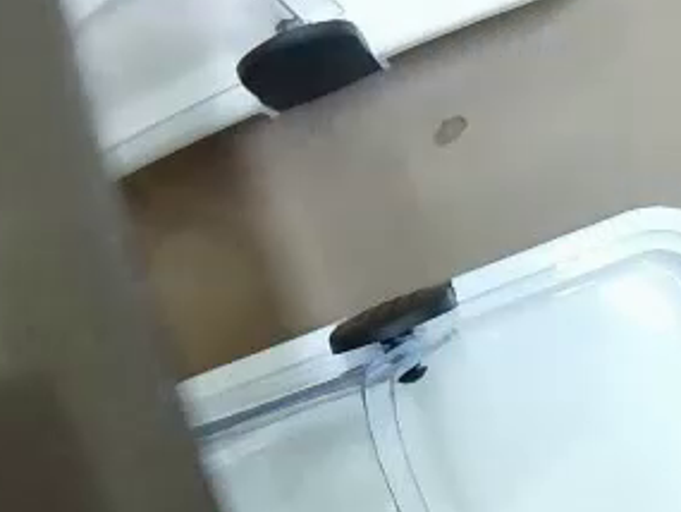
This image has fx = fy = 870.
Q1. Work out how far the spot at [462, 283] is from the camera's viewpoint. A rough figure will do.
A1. approximately 38cm

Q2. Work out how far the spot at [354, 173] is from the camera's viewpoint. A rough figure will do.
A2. approximately 41cm

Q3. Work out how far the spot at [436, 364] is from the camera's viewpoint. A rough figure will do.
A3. approximately 40cm

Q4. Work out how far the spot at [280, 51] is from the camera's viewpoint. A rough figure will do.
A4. approximately 35cm

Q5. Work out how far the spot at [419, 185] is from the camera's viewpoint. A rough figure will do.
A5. approximately 41cm

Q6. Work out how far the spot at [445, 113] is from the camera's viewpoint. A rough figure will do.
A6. approximately 40cm

